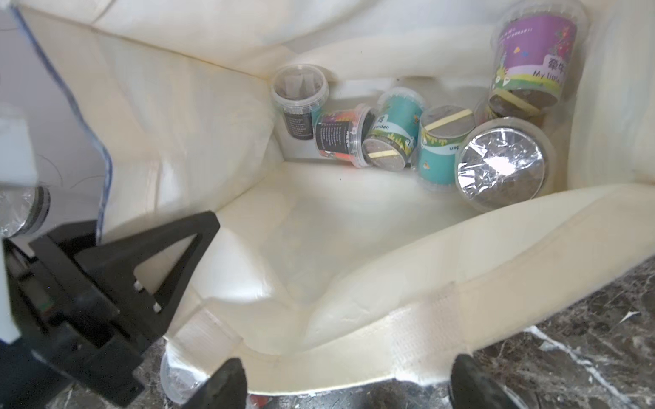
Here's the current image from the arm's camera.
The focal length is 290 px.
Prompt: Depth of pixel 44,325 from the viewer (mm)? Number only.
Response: 134

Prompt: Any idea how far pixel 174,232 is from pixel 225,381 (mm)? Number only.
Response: 125

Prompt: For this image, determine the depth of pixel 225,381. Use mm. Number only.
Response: 83

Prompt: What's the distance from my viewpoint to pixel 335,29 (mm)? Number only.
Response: 279

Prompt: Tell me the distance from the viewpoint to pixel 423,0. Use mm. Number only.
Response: 244

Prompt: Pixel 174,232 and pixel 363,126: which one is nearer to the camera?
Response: pixel 174,232

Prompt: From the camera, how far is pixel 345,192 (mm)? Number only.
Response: 346

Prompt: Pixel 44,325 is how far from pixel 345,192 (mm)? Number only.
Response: 266

